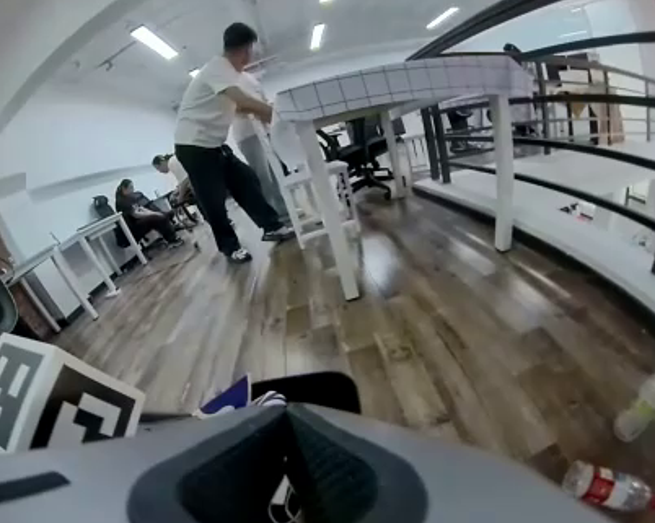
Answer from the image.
Operator: How far are the spot at (x=111, y=83) and the spot at (x=476, y=82) from each other in centimetres? Digits only.
Robot: 541.2
Operator: Give me the range from the camera to the spot at (x=100, y=118). Report lengths in centimetres. Digits only.
Robot: 268.1
Operator: In this picture, how far from the camera is the spot at (x=476, y=82) in centimetres? Digits only.
Robot: 68.0
Operator: Give an estimate of the distance between the spot at (x=344, y=268) and the spot at (x=497, y=173). Report lengths in centimetres. Digits only.
Robot: 72.6
Operator: Which is the closer of the two, the spot at (x=298, y=313) or the spot at (x=111, y=83)?
Robot: spot at (x=298, y=313)
Operator: If I'm looking through this camera, how far away is the spot at (x=259, y=313) in centimetres? Digits only.
Robot: 105.7
Operator: What's the depth of the spot at (x=497, y=173) in this frame in centimetres? Digits only.
Robot: 89.6
